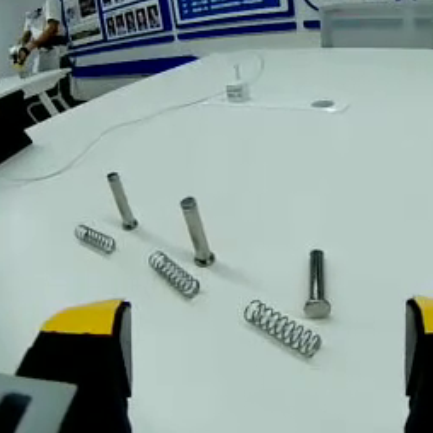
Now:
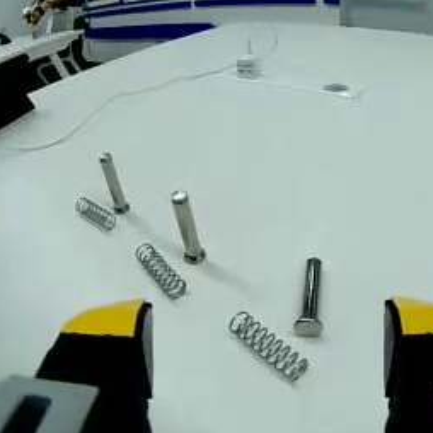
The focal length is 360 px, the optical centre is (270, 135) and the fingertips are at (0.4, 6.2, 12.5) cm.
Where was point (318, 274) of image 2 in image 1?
[322, 263]
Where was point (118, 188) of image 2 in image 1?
[126, 204]
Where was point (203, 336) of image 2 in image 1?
[218, 327]
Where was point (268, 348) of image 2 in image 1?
[282, 330]
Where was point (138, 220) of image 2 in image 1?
[147, 235]
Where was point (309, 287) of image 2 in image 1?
[314, 274]
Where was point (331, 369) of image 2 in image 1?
[343, 346]
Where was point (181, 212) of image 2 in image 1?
[191, 217]
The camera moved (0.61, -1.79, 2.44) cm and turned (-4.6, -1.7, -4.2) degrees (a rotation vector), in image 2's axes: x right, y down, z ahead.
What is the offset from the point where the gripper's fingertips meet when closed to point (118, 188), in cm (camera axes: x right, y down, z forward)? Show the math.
Match in image 1: (126, 204)
Lens distortion: significant, but it mostly cancels in the depth
Corrected for the turn = (126, 204) rotated by (4.6, 1.7, 4.2) degrees = (136, 164)
Parallax in y = 164 − 188 = -24 px
Pixels from centre = 164 − 135 = 29 px
Depth = (focal length × move down − pixels from centre × move ahead) / parallax = (360 × (-1.79) − 29 × 2.44) / (-24) = (-644.4 − 70.76) / (-24) = -715.16 / (-24) = 29.8 cm
Right of the camera ≈ -13.5 cm
Down from the camera ≈ 4.7 cm
Offset = (right, down, depth) − fingertips = (-13.5, 4.7, 29.8) − (0.4, 6.2, 12.5) = (-13.9, -1.5, 17.3) cm
Between the fingers? no
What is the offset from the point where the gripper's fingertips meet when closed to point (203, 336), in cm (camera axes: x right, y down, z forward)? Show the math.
Match in image 1: (218, 327)
Lens distortion: too large to triangulate
Estimated depth ≈ 19.1 cm
Right of the camera ≈ -4.0 cm
Down from the camera ≈ 12.1 cm
Offset = (right, down, depth) − fingertips = (-4.0, 12.1, 19.1) − (0.4, 6.2, 12.5) = (-4.4, 5.9, 6.6) cm
Between the fingers? no
